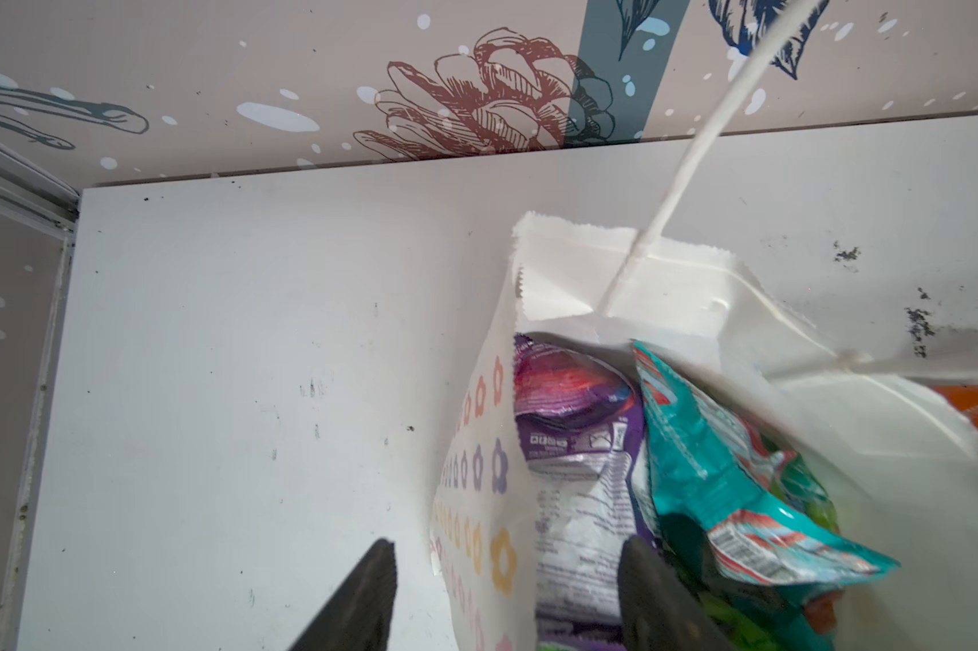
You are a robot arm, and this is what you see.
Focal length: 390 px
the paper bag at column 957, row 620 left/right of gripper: right
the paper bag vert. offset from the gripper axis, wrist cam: down: 0.063 meters
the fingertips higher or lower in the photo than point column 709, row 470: lower
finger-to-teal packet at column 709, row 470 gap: 0.108 meters
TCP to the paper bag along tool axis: 0.019 meters
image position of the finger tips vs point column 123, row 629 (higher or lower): higher
